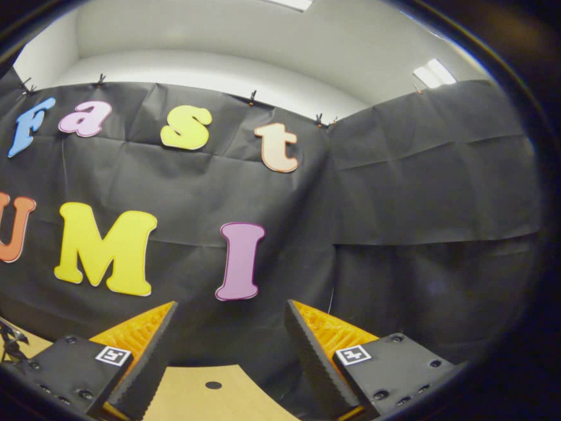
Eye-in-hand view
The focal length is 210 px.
In this image, is the booth wall at (398, 195) over 430 millimetres away from the camera? (yes/no) Yes.
The spot at (373, 99) — depth? Roughly is fine. Reply in plain English. The spot at (373, 99) has a depth from the camera of 2757 millimetres.
Estimate the distance that separates the spot at (264, 213) and the booth wall at (398, 195). Roughly is fine. Reply in plain English. A string stretched from the spot at (264, 213) to the booth wall at (398, 195) would measure 687 millimetres.
Please tell me the depth of the spot at (180, 122) as seen from the camera. Roughly is fine. Reply in plain English. From the lens, the spot at (180, 122) is about 889 millimetres away.
Judging from the image, how far is the spot at (316, 172) from the spot at (105, 189)? Roughly is fine. Reply in plain English. Going straight from the spot at (316, 172) to the spot at (105, 189) covers 1151 millimetres.
Estimate the camera's range to the spot at (154, 193). Roughly is fine. Reply in plain English. From the lens, the spot at (154, 193) is about 740 millimetres away.
Does the spot at (295, 207) appear deeper in the image than the spot at (105, 189)? (yes/no) Yes.
